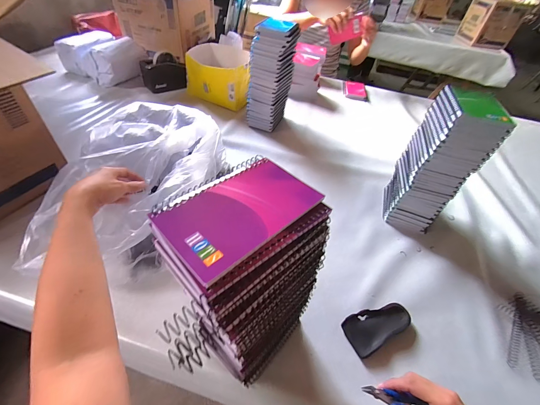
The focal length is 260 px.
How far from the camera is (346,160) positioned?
2.482 feet

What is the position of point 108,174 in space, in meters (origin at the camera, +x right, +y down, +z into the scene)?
(-0.253, -0.043, 0.399)

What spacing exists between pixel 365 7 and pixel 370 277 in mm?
1201

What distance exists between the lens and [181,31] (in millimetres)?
968

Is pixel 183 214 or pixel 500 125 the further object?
pixel 500 125

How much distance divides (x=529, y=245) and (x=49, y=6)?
6.218 ft

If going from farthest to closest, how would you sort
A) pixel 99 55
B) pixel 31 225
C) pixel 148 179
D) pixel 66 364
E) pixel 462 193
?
pixel 99 55 > pixel 462 193 > pixel 148 179 > pixel 31 225 > pixel 66 364

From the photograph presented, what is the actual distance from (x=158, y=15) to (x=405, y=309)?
1.20 m

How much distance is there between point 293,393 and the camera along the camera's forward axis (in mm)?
365

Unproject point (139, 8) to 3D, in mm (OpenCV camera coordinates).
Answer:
(-484, -722, 951)

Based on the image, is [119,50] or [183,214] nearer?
[183,214]

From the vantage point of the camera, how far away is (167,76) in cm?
90.2

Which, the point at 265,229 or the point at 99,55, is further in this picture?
the point at 99,55

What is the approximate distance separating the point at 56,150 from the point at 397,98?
1.19 meters

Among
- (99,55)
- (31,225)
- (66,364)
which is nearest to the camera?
(66,364)

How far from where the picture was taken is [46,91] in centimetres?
83.0

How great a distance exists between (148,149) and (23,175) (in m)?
0.26

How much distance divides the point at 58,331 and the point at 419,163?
1.947 ft

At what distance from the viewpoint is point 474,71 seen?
1.82 meters

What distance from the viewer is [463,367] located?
421 mm

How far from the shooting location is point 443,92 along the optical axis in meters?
0.49

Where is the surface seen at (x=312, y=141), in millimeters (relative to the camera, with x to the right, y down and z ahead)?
(136, -196, 819)

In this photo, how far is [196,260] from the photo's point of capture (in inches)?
7.00
